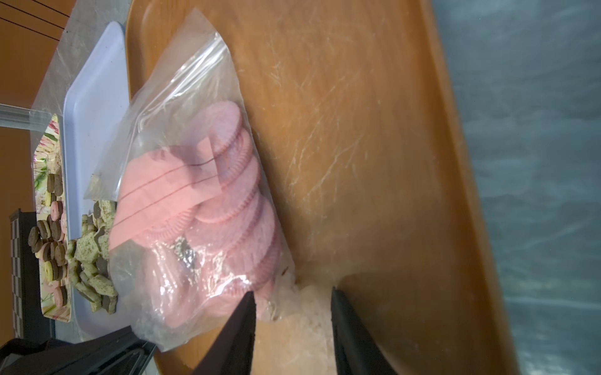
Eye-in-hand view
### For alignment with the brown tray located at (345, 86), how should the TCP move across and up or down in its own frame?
2.2 cm right, then 8.2 cm up

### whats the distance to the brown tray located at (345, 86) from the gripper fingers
about 9.4 cm

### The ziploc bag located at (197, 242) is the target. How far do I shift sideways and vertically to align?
4.7 cm left, then 1.8 cm up

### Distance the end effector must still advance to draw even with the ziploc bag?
about 1.6 cm

